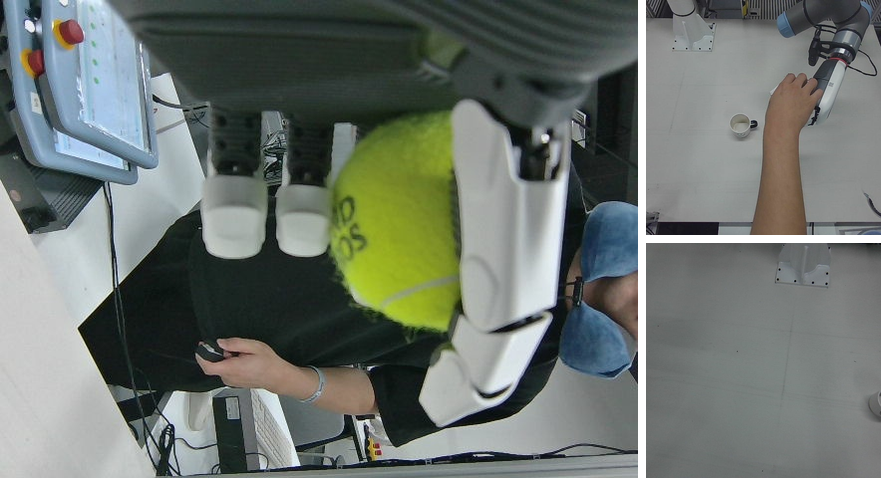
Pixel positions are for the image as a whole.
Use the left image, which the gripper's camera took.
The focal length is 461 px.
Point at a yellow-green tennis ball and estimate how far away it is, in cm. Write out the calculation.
Position in the image: (398, 226)
Edges: (387, 124), (400, 324)
Apparent size = sqrt((400 - 387)^2 + (324 - 124)^2) = 200 px
True size ≈ 5.2 cm
Depth = focal length * true size / apparent size = 461 * 5.2 / 200 = 12.0 cm
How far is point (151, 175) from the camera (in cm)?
99.1
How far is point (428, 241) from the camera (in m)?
0.11
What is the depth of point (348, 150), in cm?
14.7
